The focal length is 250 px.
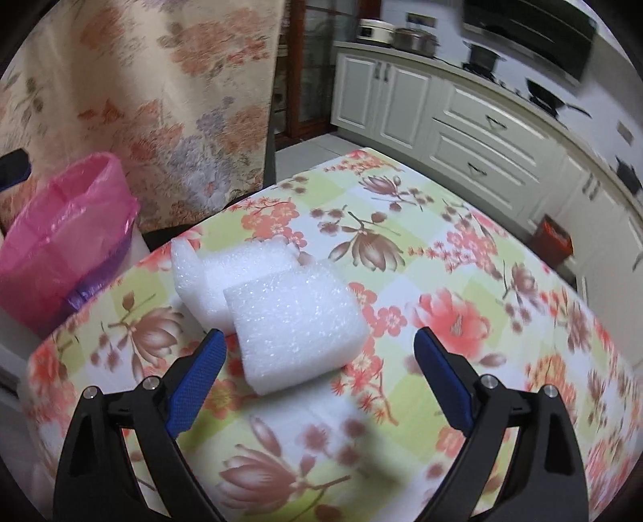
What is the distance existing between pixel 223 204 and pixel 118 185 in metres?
0.321

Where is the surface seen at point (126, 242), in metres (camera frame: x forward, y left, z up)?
(0.226, 0.229, 0.023)

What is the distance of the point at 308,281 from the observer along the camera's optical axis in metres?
0.129

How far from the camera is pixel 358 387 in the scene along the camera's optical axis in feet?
0.492

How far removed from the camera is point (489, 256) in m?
0.238

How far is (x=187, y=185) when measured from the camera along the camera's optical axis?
1.327 ft

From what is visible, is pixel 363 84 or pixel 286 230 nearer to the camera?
pixel 286 230

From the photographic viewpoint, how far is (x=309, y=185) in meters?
0.288

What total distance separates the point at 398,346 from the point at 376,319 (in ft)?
0.091

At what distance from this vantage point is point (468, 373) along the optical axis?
2.85 inches

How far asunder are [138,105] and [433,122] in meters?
1.470

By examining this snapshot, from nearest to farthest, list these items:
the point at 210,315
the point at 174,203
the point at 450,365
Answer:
the point at 450,365
the point at 210,315
the point at 174,203

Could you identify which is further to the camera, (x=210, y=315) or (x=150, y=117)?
(x=150, y=117)

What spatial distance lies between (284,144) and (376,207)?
1.628m

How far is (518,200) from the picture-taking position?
106.6 cm

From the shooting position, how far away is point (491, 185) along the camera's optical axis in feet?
3.797

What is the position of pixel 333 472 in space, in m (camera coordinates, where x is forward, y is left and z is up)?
(0.111, -0.008, -0.131)
